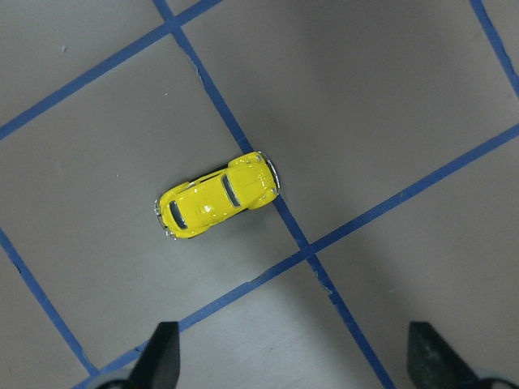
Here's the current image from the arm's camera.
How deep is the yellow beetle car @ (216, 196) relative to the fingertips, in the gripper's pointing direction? 15.8 centimetres.
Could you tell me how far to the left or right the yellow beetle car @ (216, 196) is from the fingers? Left by 5.0 centimetres.
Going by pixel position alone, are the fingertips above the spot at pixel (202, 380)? Yes.
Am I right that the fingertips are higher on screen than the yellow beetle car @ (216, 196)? No.
